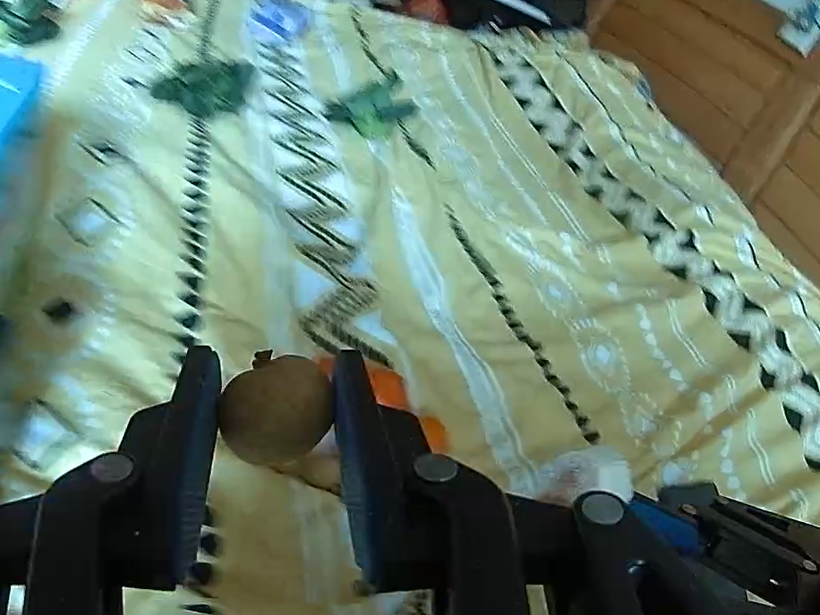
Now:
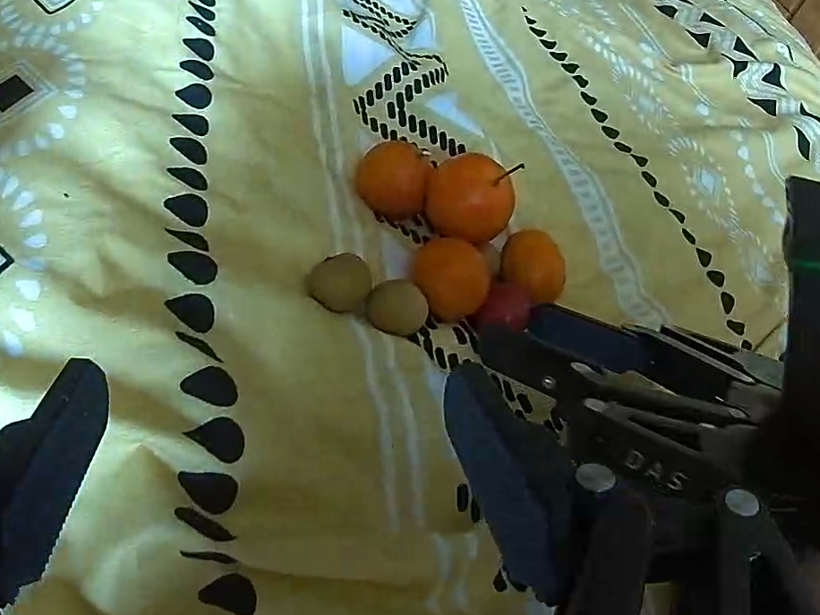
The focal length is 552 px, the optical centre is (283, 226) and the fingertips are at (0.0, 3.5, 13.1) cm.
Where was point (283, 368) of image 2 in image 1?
[247, 506]
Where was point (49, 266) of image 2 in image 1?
[100, 439]
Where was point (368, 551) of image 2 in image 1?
[295, 613]
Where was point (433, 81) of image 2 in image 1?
[363, 305]
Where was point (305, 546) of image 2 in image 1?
[257, 607]
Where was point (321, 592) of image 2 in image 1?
out of view
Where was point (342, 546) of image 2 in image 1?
[279, 608]
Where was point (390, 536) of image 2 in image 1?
[308, 605]
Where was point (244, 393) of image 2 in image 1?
[223, 519]
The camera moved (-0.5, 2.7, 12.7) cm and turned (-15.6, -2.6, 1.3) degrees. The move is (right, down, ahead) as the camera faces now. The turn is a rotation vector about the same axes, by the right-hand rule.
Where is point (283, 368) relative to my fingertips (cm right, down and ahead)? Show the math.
In image 1: (247, 506)
Lens distortion: too large to triangulate
Depth by eye ~ 19.4 cm
Right of the camera = (x - centre x) * depth / focal length = (283 - 283) * 19.4 / 552 = 0.0 cm
Down from the camera = (y - centre y) * depth / focal length = (368 - 226) * 19.4 / 552 = 5.0 cm
Offset = (right, down, depth) - fingertips = (0.0, 5.0, 19.4) - (0.0, 3.5, 13.1) = (0.0, 1.5, 6.3) cm
Between the fingers? no
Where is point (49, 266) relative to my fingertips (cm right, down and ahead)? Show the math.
In image 1: (100, 439)
Lens distortion: too large to triangulate
Depth by eye ~ 17.8 cm
Right of the camera ~ -8.1 cm
Down from the camera ~ 1.4 cm
Offset = (right, down, depth) - fingertips = (-8.1, 1.4, 17.8) - (0.0, 3.5, 13.1) = (-8.1, -2.1, 4.7) cm
Between the fingers? no
